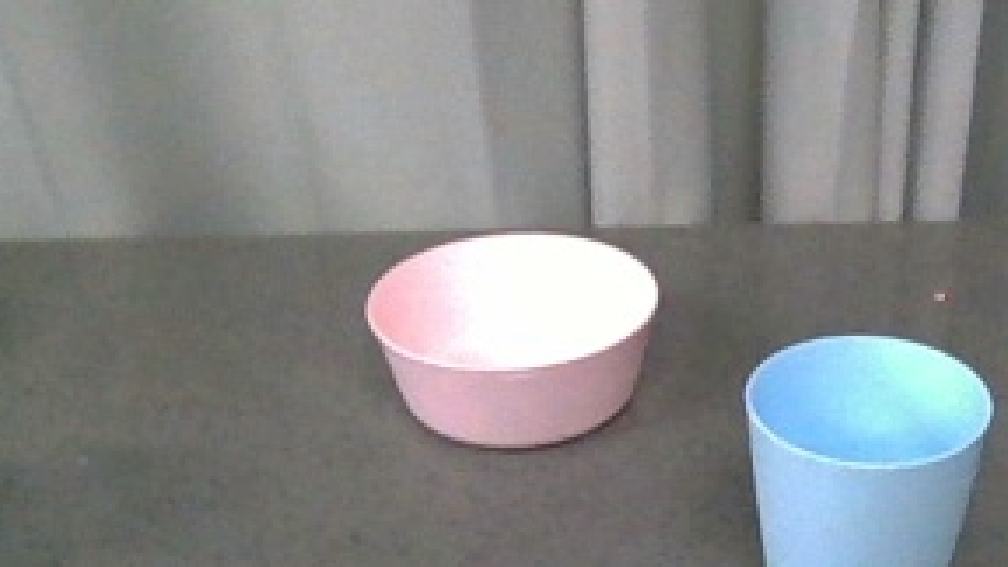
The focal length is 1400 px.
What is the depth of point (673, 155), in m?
0.73
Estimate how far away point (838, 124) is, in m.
0.70
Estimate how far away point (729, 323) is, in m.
0.66
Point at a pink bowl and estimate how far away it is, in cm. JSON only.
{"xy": [509, 334], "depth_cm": 63.0}
